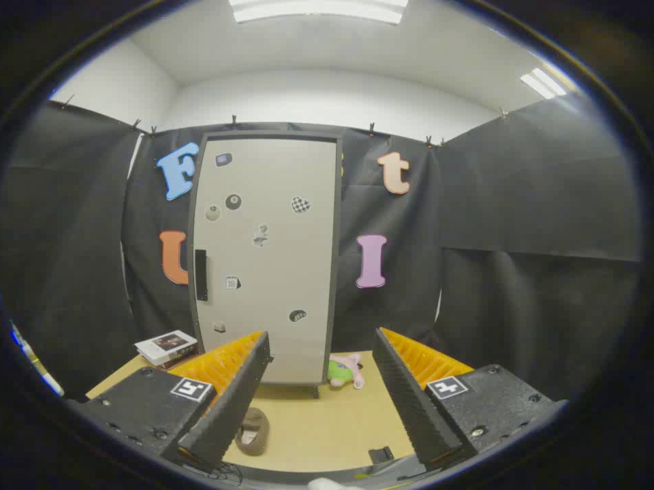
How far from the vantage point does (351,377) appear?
69.2 cm

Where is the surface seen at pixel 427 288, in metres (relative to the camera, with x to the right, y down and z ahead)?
(0.575, 0.278, 1.135)

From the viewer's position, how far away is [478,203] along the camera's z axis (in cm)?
83.7

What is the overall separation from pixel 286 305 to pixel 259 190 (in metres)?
0.344

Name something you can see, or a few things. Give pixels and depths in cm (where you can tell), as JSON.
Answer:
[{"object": "worktop", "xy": [328, 425]}, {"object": "shoe cabinet", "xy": [267, 258], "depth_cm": 52.7}]

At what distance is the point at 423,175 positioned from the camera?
3.750 feet

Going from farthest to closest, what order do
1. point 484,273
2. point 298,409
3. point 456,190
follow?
point 456,190 → point 484,273 → point 298,409

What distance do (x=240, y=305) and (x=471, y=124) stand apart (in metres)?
1.995

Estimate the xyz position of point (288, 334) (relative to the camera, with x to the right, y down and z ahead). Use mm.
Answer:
(-101, 278, 542)

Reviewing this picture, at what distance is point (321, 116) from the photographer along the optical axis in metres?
1.145

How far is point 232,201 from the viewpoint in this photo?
51.1cm

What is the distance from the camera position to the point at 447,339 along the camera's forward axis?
97.1 cm

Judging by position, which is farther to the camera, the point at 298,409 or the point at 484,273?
the point at 484,273

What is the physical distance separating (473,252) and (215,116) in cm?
175.1

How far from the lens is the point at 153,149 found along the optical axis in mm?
888

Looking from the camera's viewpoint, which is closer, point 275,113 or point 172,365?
point 172,365

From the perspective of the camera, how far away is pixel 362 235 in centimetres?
114.6

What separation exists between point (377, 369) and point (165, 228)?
1.332 m
